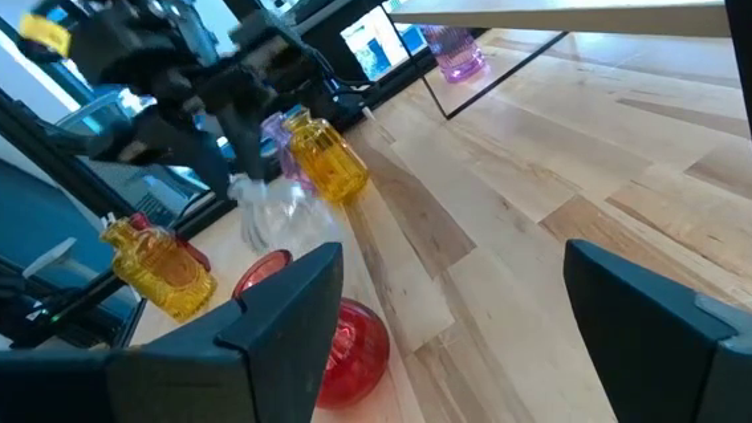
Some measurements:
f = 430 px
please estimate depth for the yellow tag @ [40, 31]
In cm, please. I'd say 27.6 centimeters.
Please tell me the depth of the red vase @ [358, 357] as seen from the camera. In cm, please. Its depth is about 26.6 centimeters.
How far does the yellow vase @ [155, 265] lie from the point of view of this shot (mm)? 480 millimeters, roughly.
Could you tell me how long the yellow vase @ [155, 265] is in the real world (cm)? I make the yellow vase @ [155, 265] about 13.3 centimeters.
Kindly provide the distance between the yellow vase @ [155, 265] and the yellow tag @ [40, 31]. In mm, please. Close to 283 millimeters.
